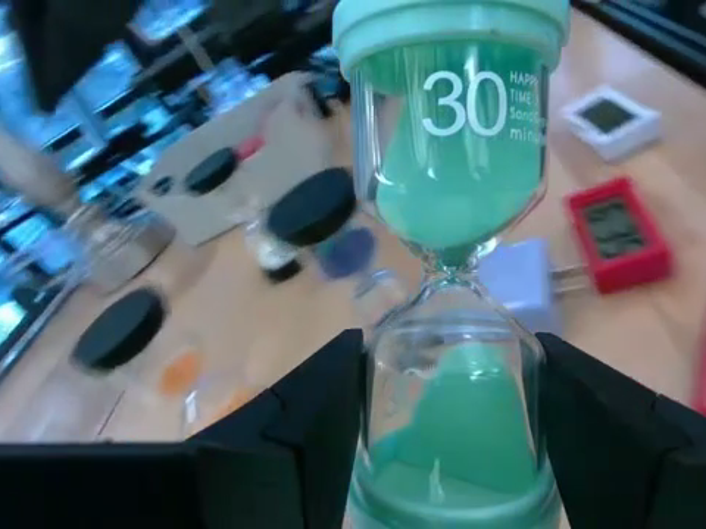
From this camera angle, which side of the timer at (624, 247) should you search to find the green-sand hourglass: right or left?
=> left
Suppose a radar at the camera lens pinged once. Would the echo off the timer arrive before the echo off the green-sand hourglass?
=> no
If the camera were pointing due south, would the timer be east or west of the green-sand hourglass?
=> west
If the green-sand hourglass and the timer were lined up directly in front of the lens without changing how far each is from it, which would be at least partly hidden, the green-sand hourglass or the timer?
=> the timer
